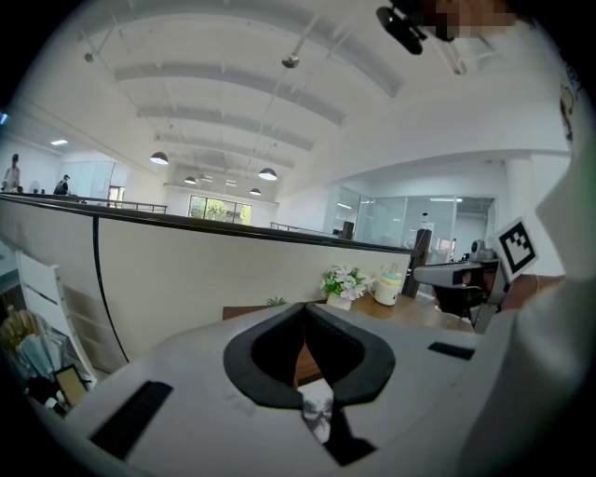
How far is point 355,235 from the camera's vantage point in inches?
162.51

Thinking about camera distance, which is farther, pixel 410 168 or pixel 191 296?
pixel 410 168

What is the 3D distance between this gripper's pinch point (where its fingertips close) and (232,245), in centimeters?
39.0

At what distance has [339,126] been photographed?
2905 mm

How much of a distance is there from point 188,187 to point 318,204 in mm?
5173

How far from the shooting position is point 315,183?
379.1cm

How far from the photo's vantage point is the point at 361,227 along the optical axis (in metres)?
4.214

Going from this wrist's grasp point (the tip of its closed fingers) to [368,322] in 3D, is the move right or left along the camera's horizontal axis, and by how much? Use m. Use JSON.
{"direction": "right", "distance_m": 0.031}

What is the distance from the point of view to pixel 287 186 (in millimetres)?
5309

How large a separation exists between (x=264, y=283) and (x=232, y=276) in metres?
0.115

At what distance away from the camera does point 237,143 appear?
152.14 inches

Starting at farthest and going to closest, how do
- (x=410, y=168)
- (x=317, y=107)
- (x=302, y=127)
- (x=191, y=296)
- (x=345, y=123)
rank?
(x=302, y=127), (x=345, y=123), (x=317, y=107), (x=410, y=168), (x=191, y=296)

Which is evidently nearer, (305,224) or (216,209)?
(305,224)

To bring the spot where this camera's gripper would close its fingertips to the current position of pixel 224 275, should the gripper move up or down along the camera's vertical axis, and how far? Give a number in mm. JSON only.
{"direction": "down", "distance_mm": 76}

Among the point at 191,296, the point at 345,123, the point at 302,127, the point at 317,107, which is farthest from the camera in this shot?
the point at 302,127

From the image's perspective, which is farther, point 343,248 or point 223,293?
point 343,248

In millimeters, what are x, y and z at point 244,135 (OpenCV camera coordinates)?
(-1691, -3019, 3501)

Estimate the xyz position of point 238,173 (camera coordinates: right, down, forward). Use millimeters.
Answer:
(-2546, -2571, 5198)

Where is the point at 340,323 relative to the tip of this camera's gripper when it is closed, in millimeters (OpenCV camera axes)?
(15, -2, -37)

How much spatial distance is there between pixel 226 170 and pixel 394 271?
6314mm

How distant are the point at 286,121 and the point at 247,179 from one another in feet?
10.073

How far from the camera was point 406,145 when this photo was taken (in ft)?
5.232

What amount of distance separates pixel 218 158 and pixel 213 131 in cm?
141.2

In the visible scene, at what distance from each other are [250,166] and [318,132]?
9.594 feet

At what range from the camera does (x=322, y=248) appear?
58.0 centimetres

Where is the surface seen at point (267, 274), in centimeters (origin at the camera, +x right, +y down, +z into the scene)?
(-12.0, 13.7, 48.8)

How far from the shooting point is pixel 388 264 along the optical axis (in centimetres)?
83.6
